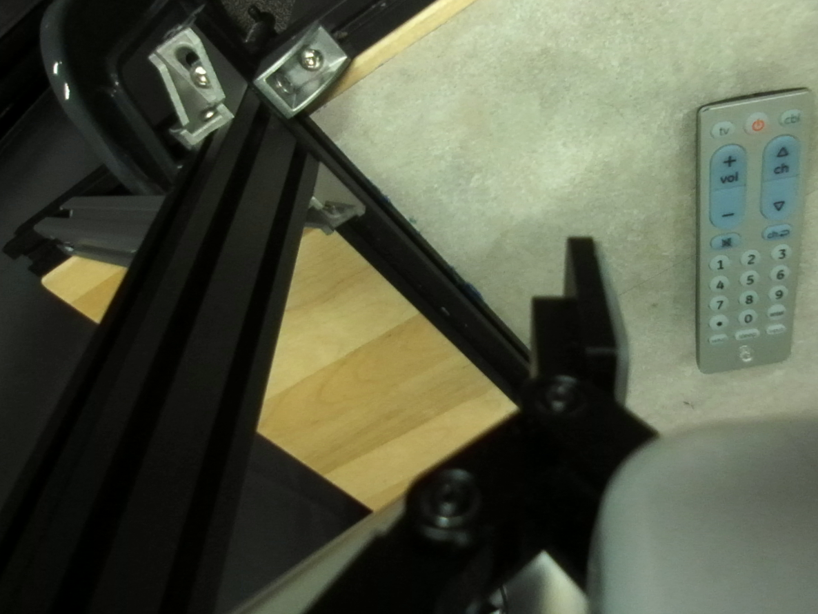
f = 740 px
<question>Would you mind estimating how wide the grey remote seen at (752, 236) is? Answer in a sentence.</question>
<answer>Width-wise, the grey remote seen at (752, 236) comes in at 4.8 cm.</answer>
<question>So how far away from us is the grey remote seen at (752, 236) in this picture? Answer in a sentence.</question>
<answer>The camera is separated from the grey remote seen at (752, 236) by 33.7 cm.</answer>
